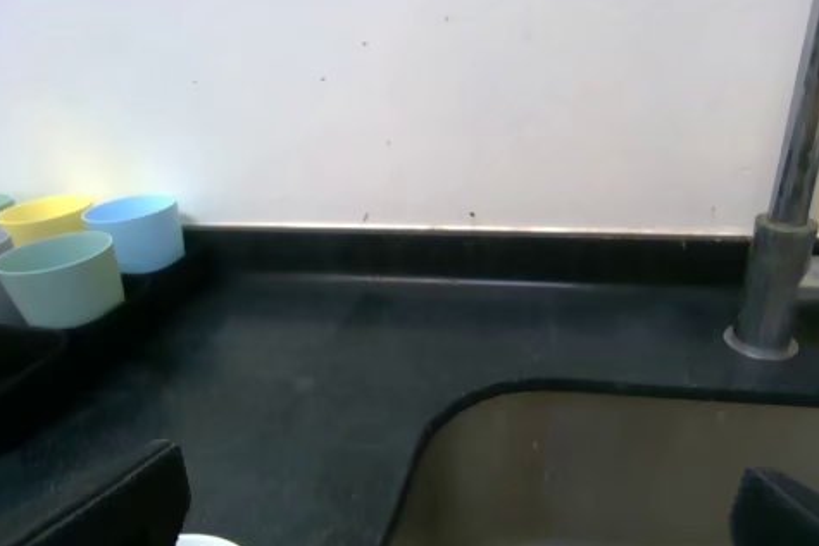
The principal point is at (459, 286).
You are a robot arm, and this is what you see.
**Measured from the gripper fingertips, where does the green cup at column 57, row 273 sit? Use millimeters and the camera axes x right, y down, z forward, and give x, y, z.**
(-288, -40, 302)

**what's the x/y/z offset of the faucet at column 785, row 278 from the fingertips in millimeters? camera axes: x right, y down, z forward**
(218, -36, 277)

